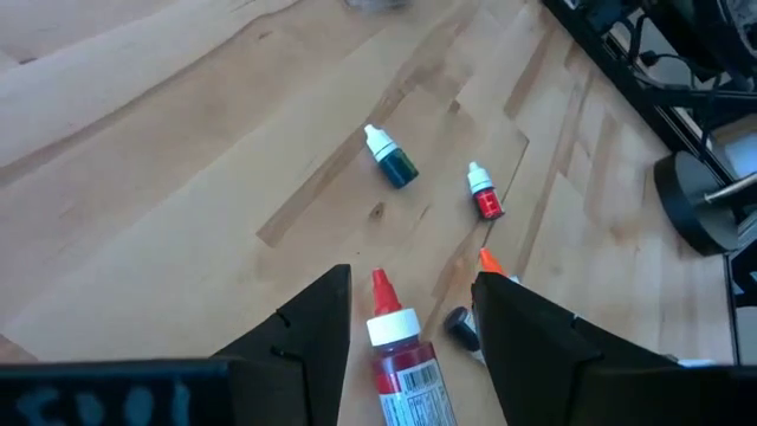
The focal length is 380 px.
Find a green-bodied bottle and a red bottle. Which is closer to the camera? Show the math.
Green-bodied bottle: pixel (390, 160), depth ~ 25.5 cm
Red bottle: pixel (396, 348), depth ~ 18.8 cm
Depths: 18.8 < 25.5
Answer: red bottle
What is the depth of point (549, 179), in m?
0.38
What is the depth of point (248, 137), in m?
0.22
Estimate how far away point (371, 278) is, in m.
0.23
